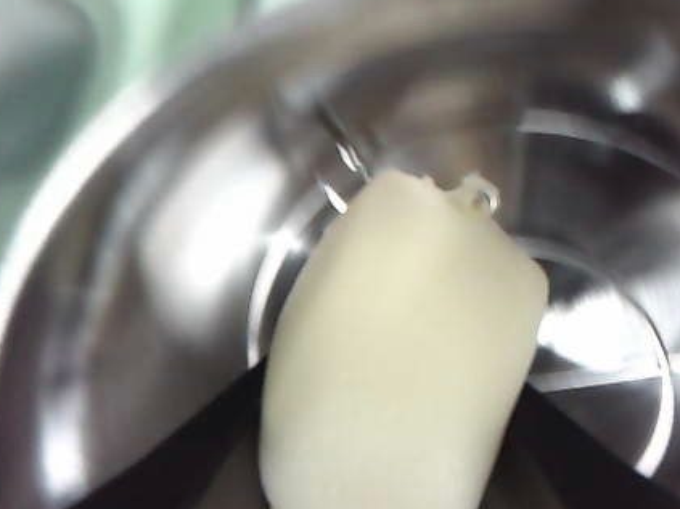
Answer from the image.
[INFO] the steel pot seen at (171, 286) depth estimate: 0.13 m.
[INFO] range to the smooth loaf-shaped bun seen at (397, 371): 0.08 m.
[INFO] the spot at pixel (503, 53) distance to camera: 0.12 m.
